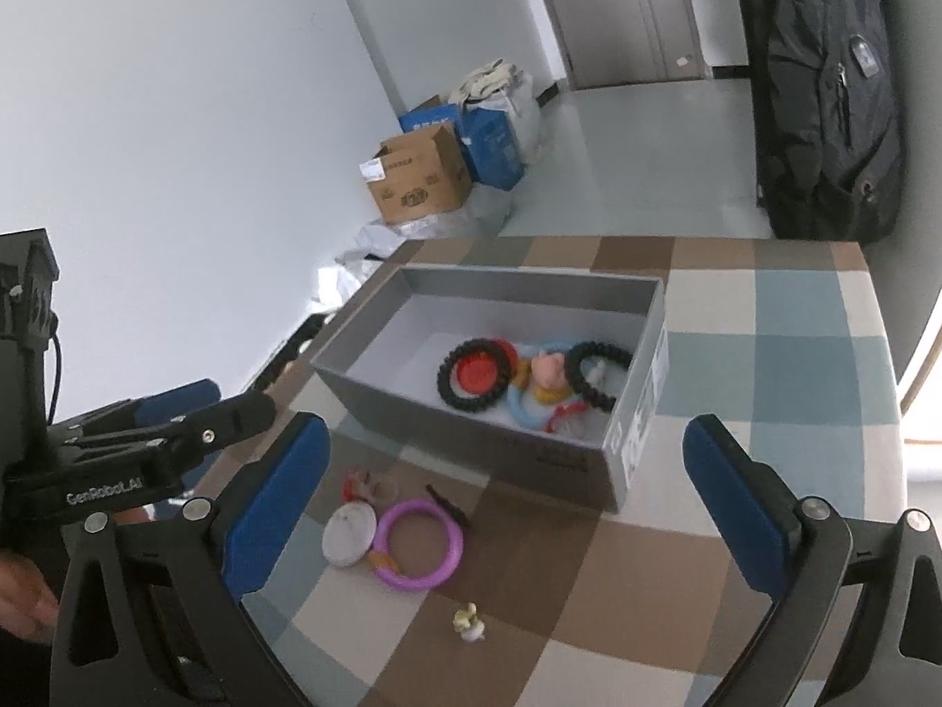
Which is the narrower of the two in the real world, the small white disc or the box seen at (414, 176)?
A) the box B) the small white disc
B
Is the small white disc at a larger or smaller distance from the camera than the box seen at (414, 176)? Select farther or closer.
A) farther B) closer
B
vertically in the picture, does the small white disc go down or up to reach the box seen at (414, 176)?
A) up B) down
A
